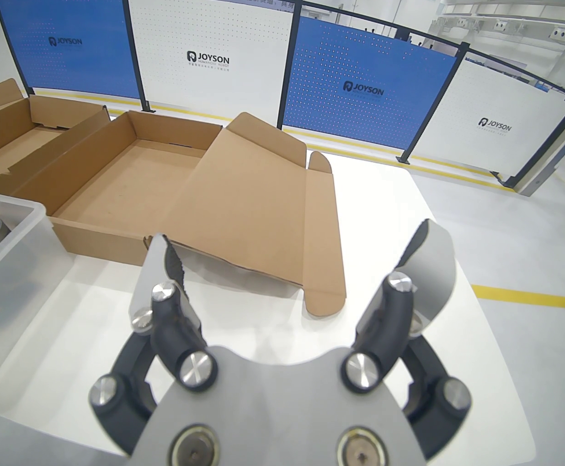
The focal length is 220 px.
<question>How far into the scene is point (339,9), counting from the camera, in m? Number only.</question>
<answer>1.64</answer>
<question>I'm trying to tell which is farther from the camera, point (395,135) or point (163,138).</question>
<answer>point (395,135)</answer>
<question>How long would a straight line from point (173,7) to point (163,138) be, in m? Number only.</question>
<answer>2.15</answer>
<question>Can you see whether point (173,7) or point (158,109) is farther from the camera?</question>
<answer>point (158,109)</answer>
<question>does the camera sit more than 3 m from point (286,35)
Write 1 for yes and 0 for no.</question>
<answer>0</answer>
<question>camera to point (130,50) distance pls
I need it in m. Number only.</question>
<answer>1.88</answer>
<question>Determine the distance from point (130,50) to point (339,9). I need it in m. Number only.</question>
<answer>1.95</answer>
